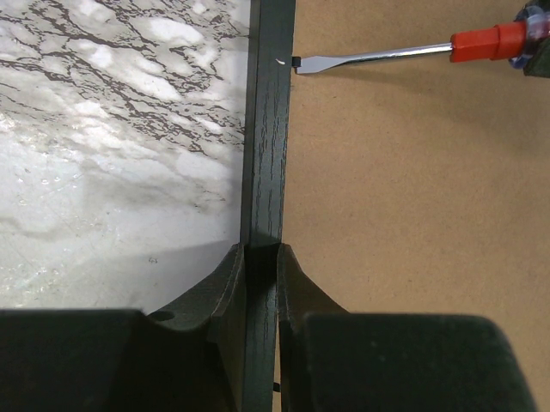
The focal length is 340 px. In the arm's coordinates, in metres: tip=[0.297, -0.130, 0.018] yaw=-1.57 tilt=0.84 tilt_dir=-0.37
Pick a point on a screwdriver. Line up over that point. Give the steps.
Screwdriver: at (514, 40)
Spot straight below the gripper: (262, 252)
Offset right in the picture: about 0.075 m
Offset up in the picture: about 0.081 m
Picture right, in the arm's axes = (cos(yaw), sin(yaw)) = (cos(-1.57), sin(-1.57)) = (0.001, -1.000)
Picture up, in the arm's axes = (-sin(yaw), cos(yaw)) = (1.000, 0.001)
Move = offset right * picture right + offset up * picture up = 0.075 * (0.001, -1.000) + 0.081 * (1.000, 0.001) = (0.081, -0.075) m
New position = tip + move = (0.297, -0.130) + (0.081, -0.075) = (0.378, -0.205) m
Length of the move = sqrt(0.081^2 + (-0.075)^2) = 0.110 m
Lined up before the move (within 0.02 m)? 0.110 >= 0.02, so no
